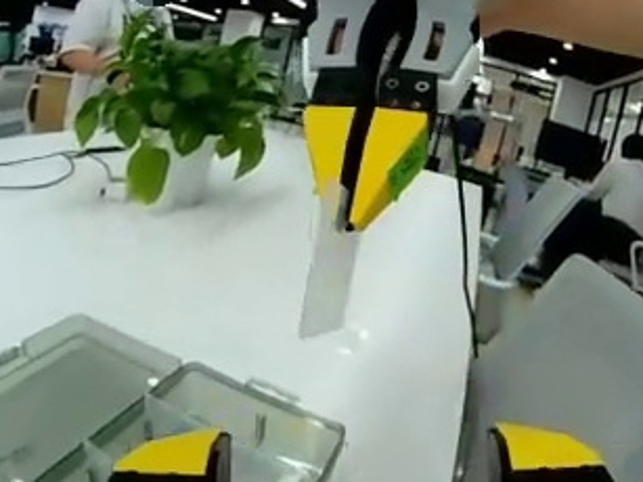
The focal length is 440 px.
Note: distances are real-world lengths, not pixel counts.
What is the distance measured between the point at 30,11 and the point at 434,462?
4.108 metres

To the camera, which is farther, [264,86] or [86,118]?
[264,86]

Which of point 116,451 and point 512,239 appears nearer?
point 116,451

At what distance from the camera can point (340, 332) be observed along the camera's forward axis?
445 millimetres

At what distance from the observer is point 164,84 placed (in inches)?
24.09

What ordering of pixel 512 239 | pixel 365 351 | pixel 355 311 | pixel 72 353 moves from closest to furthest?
pixel 72 353
pixel 365 351
pixel 355 311
pixel 512 239

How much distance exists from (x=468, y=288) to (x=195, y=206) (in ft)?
1.521

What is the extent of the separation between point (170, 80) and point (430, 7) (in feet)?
1.771

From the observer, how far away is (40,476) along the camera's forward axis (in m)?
0.163

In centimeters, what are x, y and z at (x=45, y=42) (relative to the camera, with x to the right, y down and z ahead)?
(-338.0, -234.8, 416.4)

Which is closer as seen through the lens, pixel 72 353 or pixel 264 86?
pixel 72 353

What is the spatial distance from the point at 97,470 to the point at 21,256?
0.345m

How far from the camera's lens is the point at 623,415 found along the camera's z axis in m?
0.207

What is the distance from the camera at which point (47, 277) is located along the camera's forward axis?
1.336 feet

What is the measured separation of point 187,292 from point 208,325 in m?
0.065

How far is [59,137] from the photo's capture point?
1041mm

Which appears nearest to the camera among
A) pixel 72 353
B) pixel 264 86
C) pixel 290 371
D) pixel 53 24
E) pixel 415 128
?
pixel 415 128

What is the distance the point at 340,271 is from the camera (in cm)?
16.3

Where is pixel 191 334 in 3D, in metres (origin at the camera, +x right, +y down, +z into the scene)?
(-0.119, 0.085, 0.386)

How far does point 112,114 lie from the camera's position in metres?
0.607

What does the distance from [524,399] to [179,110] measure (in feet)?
1.929

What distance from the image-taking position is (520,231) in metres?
1.398

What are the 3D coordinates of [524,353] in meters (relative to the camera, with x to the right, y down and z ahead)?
(0.179, 0.100, 0.353)
